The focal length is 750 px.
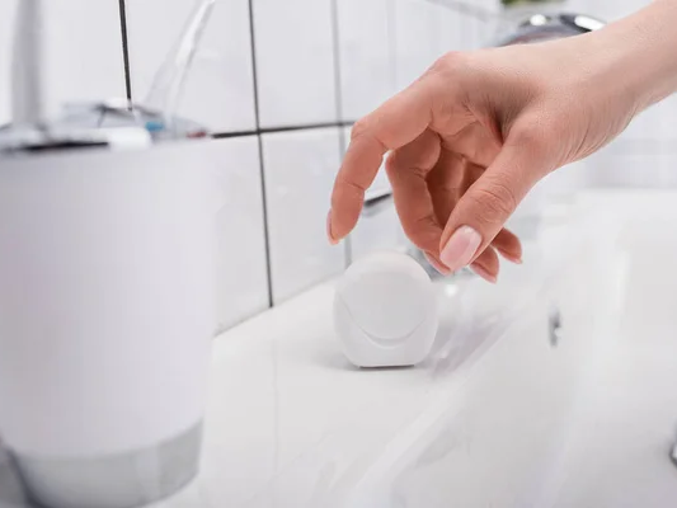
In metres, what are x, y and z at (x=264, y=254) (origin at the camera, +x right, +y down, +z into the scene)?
(-0.05, 0.00, 0.50)

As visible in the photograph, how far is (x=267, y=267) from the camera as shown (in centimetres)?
51

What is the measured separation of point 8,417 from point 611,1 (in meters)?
1.15

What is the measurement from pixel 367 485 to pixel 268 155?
280mm

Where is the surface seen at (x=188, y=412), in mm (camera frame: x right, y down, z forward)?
(-48, 50, 239)

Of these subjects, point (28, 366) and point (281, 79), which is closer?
point (28, 366)

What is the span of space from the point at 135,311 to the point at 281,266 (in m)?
0.31

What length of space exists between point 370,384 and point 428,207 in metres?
0.13

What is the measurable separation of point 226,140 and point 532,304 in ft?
0.74

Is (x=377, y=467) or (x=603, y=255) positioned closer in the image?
(x=377, y=467)

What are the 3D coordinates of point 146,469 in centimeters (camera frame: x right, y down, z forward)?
(-6, 7, 24)

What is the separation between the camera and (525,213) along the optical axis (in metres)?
0.66

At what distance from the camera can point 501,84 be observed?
1.13 ft

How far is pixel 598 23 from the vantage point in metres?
0.50

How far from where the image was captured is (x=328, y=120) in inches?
22.9

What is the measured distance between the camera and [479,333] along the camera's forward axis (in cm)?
44

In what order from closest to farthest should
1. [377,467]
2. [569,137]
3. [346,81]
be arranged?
[377,467] < [569,137] < [346,81]

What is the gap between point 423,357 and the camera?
39 cm

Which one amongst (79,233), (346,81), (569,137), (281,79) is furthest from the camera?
(346,81)

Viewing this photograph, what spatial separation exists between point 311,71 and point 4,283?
1.24 feet

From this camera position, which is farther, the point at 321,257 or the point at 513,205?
the point at 321,257

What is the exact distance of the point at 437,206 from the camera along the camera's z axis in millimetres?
466

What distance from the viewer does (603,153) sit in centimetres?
118
